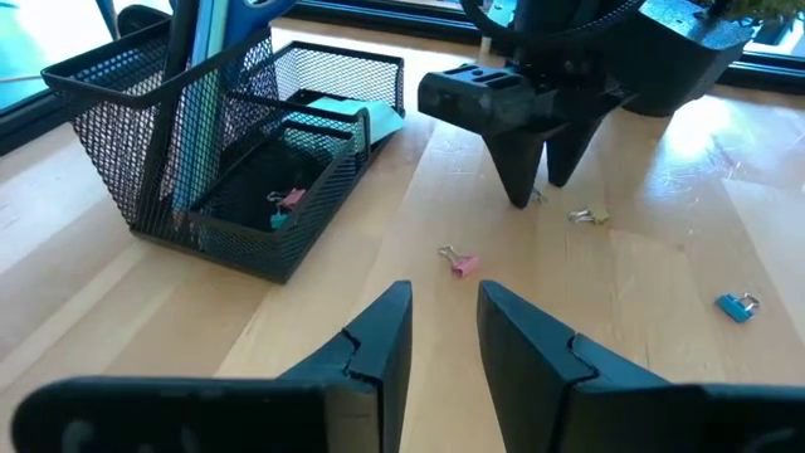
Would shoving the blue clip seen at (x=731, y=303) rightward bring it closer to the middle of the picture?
No
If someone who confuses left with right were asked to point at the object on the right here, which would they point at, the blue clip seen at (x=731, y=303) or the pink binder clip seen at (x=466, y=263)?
The pink binder clip
